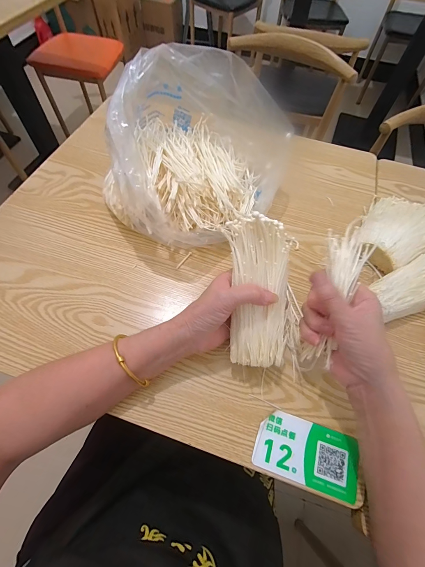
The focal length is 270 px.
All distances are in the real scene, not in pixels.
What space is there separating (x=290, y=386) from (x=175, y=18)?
2410 millimetres

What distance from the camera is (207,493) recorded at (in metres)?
0.42

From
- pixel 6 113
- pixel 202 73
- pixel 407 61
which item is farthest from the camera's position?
pixel 6 113

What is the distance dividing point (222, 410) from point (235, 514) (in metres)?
0.24

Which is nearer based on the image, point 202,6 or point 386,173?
point 386,173

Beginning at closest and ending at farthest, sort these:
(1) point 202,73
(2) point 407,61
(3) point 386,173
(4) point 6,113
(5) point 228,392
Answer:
(5) point 228,392
(1) point 202,73
(3) point 386,173
(2) point 407,61
(4) point 6,113

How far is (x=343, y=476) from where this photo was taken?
10.96 inches

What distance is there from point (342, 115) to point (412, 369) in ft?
6.70

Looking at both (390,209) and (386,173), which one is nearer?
(390,209)

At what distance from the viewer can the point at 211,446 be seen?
0.946 ft

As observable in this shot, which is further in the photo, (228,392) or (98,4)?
(98,4)

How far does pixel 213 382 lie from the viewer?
1.047 ft

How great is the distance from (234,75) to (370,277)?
35.6cm

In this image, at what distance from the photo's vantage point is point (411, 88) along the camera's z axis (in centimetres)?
180.3

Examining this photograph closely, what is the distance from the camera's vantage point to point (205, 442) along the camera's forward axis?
0.949 feet

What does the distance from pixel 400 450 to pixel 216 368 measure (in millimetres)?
188

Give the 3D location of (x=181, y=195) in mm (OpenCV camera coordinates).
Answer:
(-43, -123, 374)

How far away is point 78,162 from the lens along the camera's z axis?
49.9 cm

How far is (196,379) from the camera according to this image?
0.32 m

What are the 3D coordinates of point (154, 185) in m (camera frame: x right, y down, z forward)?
(-0.080, -0.137, 0.372)

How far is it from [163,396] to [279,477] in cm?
14.7

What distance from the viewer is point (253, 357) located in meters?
0.29

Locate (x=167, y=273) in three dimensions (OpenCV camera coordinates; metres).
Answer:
(-0.066, -0.015, 0.393)
